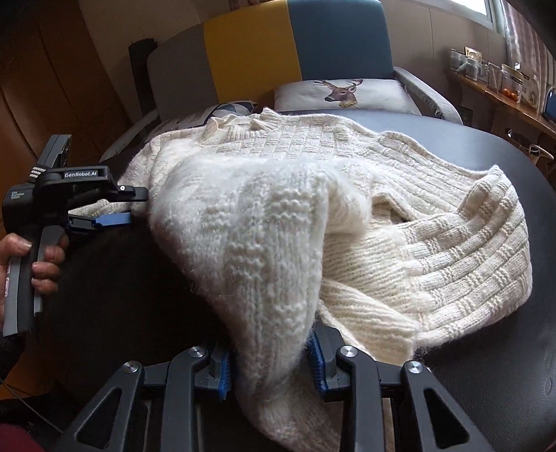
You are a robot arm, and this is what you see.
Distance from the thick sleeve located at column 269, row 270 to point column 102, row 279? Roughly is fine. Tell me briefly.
About 24cm apart.
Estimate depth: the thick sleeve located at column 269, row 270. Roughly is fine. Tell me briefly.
Maybe 9cm.
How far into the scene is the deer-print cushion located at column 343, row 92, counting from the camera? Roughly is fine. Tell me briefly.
About 61cm.
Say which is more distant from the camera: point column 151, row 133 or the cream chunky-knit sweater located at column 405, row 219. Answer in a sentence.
Point column 151, row 133, it's more distant.
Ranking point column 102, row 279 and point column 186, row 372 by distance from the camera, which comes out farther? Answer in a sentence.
Point column 102, row 279 is further.
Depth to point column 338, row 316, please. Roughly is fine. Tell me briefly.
Estimated at 12cm.
